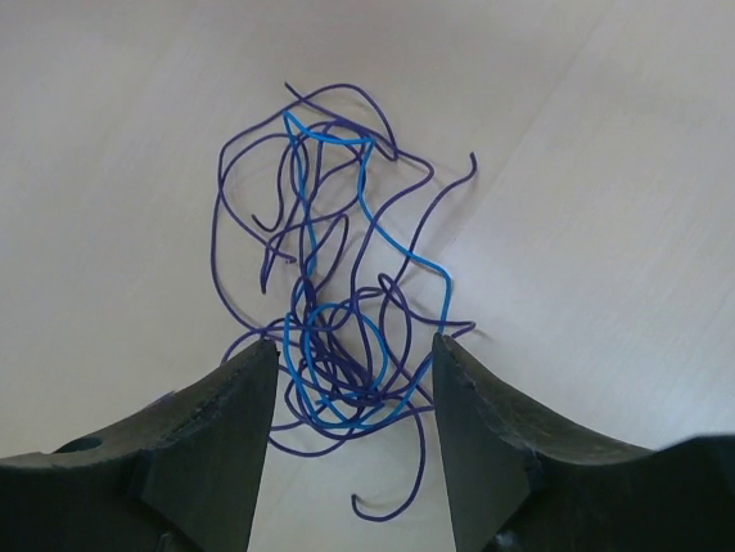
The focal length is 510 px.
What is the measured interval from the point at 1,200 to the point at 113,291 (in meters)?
0.110

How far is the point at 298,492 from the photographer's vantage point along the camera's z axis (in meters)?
0.225

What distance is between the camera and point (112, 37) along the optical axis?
1.009 feet

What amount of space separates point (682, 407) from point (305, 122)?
0.209 m

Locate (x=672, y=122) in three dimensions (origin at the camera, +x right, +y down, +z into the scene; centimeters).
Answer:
(12.6, -6.3, 20.8)

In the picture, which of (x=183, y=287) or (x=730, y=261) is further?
(x=183, y=287)

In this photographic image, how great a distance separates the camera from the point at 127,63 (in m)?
0.300

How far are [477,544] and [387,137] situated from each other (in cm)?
19.6

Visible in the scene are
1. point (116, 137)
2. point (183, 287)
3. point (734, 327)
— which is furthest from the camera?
point (116, 137)

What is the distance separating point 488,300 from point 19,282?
0.266m

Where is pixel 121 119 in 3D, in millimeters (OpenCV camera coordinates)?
(-142, -91, 294)

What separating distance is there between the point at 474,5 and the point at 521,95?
0.053 m

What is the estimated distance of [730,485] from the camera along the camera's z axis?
31mm

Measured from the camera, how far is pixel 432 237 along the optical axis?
22.9 cm

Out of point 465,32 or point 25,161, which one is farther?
point 25,161

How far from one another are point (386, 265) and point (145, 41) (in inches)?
8.02

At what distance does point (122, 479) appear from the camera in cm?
5.6

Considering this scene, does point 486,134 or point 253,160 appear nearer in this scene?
point 486,134

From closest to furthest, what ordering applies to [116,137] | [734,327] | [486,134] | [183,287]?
[734,327] → [486,134] → [183,287] → [116,137]

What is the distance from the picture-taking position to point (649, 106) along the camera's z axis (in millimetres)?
212

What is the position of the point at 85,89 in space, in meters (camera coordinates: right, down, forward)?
(-0.170, -0.112, 0.306)

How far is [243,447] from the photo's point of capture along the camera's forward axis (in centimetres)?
10.5

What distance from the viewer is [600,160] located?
21.4 cm
